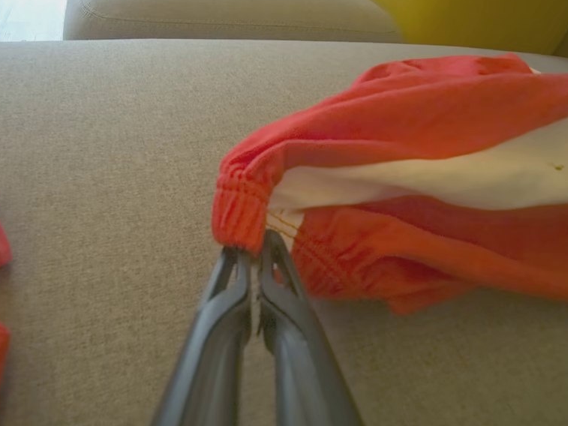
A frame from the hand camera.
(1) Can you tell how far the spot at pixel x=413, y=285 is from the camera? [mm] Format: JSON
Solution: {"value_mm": 133}
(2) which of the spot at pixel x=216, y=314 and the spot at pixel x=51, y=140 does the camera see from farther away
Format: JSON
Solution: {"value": "spot at pixel x=51, y=140"}
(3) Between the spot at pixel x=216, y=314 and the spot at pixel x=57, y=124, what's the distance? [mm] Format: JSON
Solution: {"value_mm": 191}
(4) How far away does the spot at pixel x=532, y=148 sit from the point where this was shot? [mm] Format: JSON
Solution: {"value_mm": 145}
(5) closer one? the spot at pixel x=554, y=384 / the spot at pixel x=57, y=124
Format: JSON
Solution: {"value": "spot at pixel x=554, y=384"}
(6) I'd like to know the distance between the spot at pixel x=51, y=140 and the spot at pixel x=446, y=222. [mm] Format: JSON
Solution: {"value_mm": 202}
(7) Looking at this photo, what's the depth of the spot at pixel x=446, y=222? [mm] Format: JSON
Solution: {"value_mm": 138}
